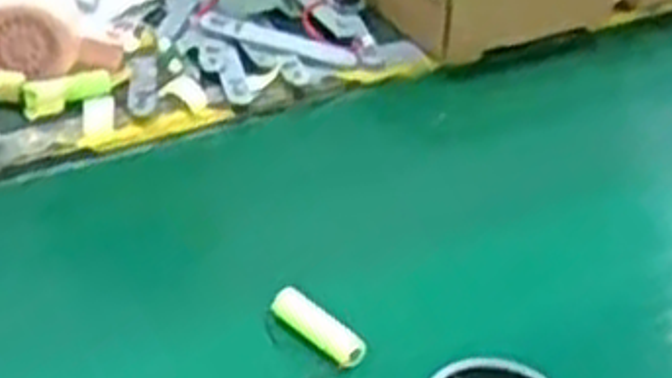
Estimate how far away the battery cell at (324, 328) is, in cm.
64.2
